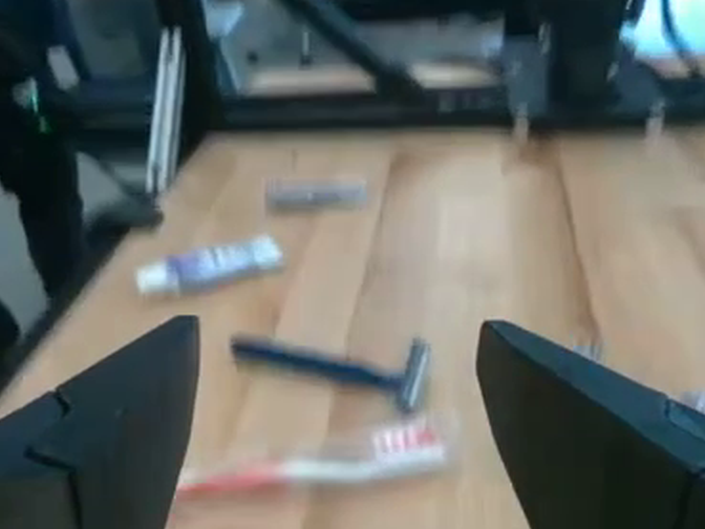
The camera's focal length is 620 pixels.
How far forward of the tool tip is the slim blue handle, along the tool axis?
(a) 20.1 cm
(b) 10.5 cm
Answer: (a) 20.1 cm
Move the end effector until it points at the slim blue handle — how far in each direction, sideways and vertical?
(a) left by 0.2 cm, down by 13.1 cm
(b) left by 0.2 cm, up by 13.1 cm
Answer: (a) left by 0.2 cm, down by 13.1 cm
